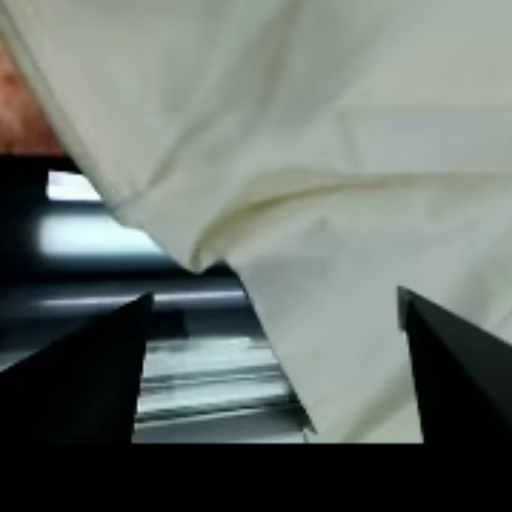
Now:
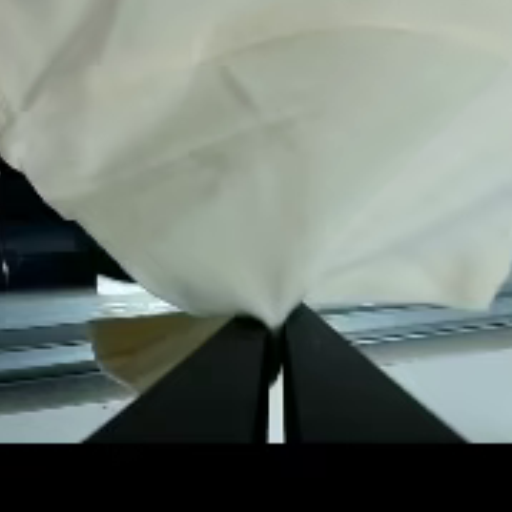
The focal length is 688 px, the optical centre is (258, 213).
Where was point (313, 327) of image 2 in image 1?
on the gripper
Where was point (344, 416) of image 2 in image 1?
on the gripper
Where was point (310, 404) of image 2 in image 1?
on the gripper
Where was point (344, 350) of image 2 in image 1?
on the gripper
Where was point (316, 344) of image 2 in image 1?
on the gripper
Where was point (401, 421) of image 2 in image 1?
on the gripper
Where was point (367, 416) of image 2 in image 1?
on the gripper
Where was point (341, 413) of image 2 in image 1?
on the gripper
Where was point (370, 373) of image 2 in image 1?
on the gripper
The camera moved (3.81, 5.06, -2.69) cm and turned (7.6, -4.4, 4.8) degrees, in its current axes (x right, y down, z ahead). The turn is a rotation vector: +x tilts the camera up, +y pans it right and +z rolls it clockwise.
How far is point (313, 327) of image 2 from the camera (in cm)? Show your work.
In image 1: it moves with the camera, so can't triangulate
Depth by eye ~ 14.5 cm
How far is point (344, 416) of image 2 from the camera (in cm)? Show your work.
In image 1: it moves with the camera, so can't triangulate
Depth by eye ~ 11.4 cm
